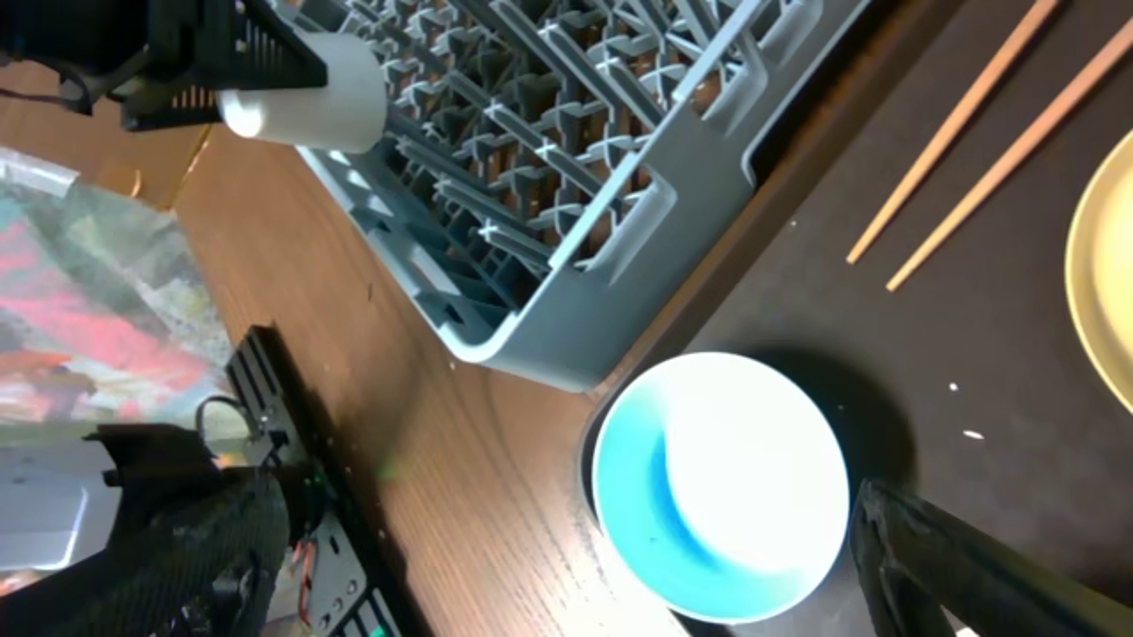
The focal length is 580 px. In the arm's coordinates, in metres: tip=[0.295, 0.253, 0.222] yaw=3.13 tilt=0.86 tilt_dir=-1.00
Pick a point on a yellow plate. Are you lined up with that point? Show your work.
Yellow plate: at (1100, 248)
Where the gripper would land if it went straight down: (809, 490)
Error right in the picture ≈ 0.119 m
Error up in the picture ≈ 0.097 m
Picture right, in the arm's axes = (cos(yaw), sin(yaw)) = (cos(3.13), sin(3.13)) = (-1.000, 0.012)
Picture up, in the arm's axes = (-sin(yaw), cos(yaw)) = (-0.012, -1.000)
Move = error right × picture right + error up × picture up = 0.119 × (-1.000, 0.012) + 0.097 × (-0.012, -1.000) = (-0.120, -0.096) m
New position = tip + move = (0.295, 0.253) + (-0.120, -0.096) = (0.175, 0.157) m
Distance to move = √((-0.120)² + (-0.096)²) = 0.154 m
Lined up (within 0.02 m)? 0.154 ≥ 0.02, so no
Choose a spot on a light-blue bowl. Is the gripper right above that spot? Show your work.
Light-blue bowl: at (717, 591)
Where the gripper would land if it went straight down: (809, 490)
Error right in the picture ≈ -0.043 m
Error up in the picture ≈ -0.047 m
Picture right, in the arm's axes = (cos(yaw), sin(yaw)) = (cos(3.13), sin(3.13)) = (-1.000, 0.012)
Picture up, in the arm's axes = (-sin(yaw), cos(yaw)) = (-0.012, -1.000)
Move = error right × picture right + error up × picture up = -0.043 × (-1.000, 0.012) + (-0.047) × (-0.012, -1.000) = (0.044, 0.046) m
New position = tip + move = (0.295, 0.253) + (0.044, 0.046) = (0.339, 0.299) m
Distance to move = √(0.044² + 0.046²) = 0.064 m
Lined up (within 0.02 m)? 0.064 ≥ 0.02, so no
